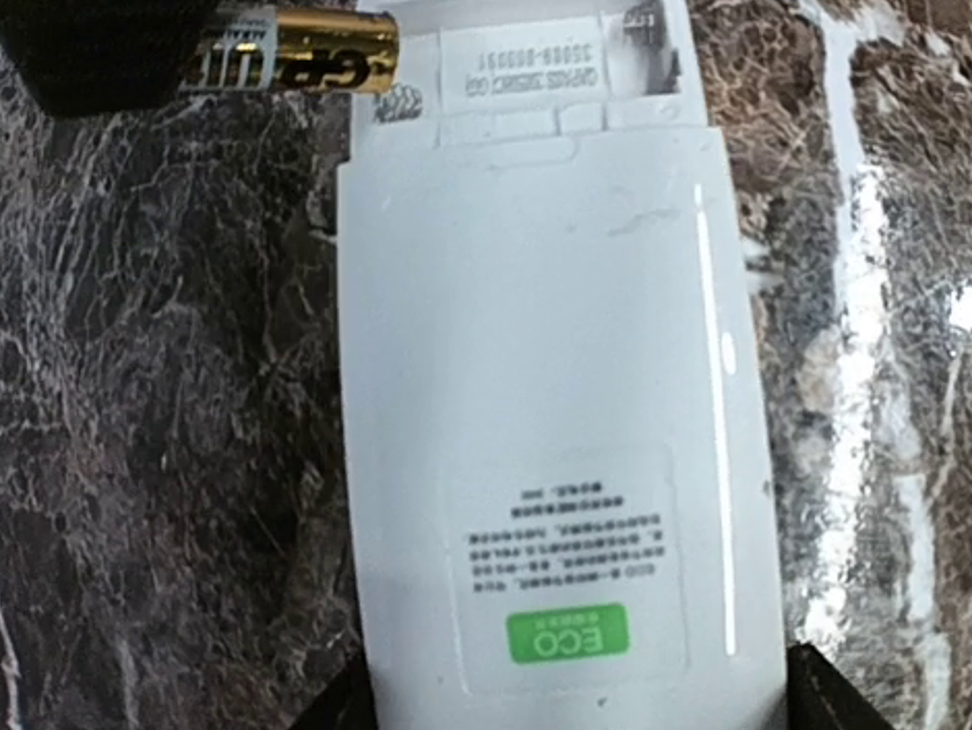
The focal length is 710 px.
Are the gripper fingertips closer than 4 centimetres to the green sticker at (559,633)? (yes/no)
yes
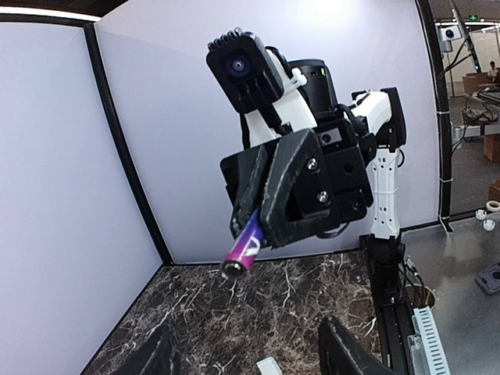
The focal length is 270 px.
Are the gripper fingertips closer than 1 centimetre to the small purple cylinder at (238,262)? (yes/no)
no
